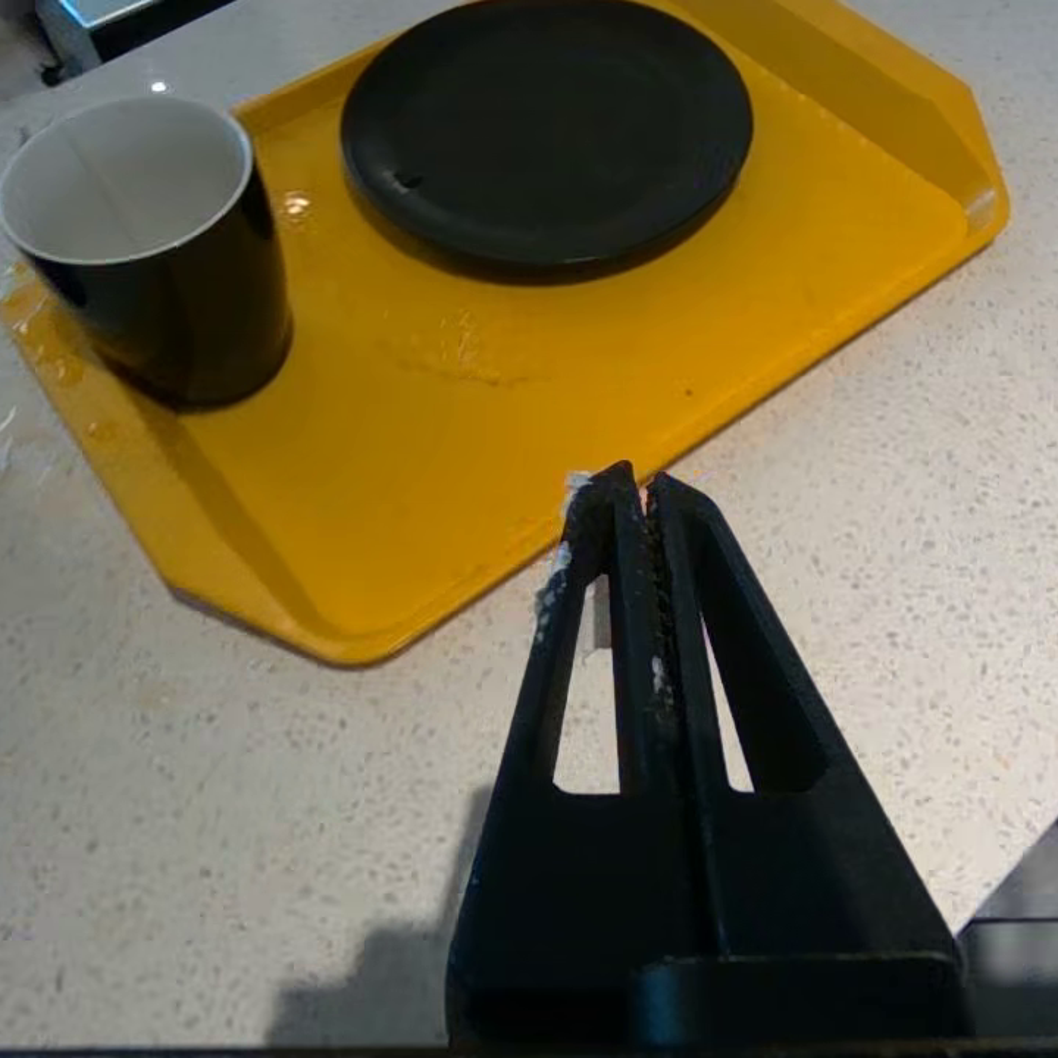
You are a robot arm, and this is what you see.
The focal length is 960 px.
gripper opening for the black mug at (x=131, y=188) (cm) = 8.2
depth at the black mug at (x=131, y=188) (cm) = 37.7
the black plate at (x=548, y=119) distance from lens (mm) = 480
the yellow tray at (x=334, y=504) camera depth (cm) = 38.3
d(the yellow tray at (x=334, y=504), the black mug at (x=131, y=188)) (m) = 0.148
